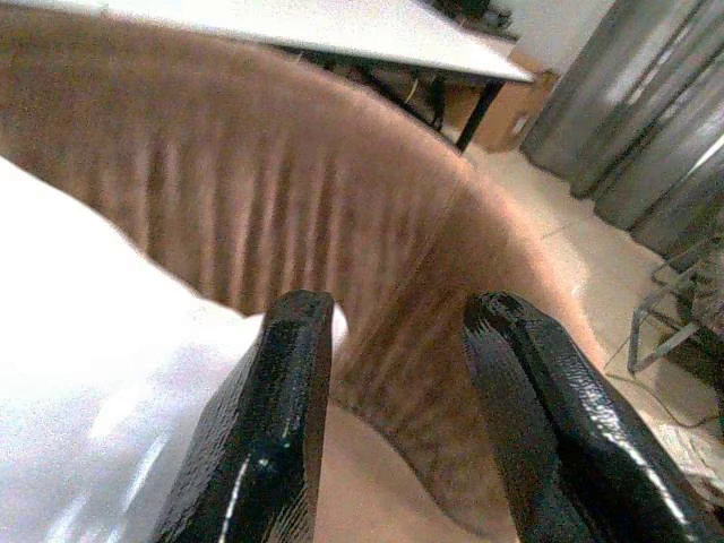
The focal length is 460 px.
Q1. What depth would a depth sensor at the camera report for the point at <98, 143>? Answer in a sentence.
A1. The camera is separated from the point at <98, 143> by 42 centimetres.

Q2. whats closer to the camera the point at <166, 117> or the backrest @ <373, 204>
Answer in a sentence.
A2. Of the point at <166, 117> and the backrest @ <373, 204>, the shallower in depth is the point at <166, 117>.

Q3. does the camera sit more than 100 centimetres from the point at <347, 93>
A3. no

Q4. How far away from the viewer does the point at <343, 257> sit? Tell me briefly.
A4. The point at <343, 257> is at a depth of 53 centimetres.

